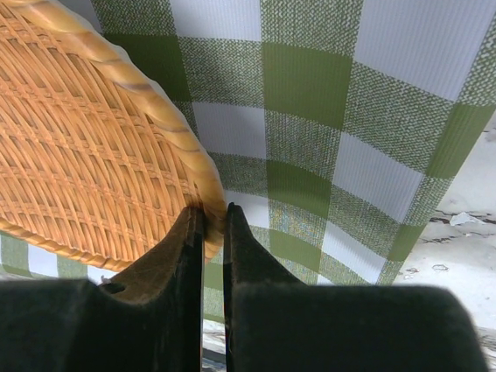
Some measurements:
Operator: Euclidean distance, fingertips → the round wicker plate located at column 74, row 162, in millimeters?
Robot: 62
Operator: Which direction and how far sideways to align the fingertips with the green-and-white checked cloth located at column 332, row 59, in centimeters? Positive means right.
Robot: 3.2
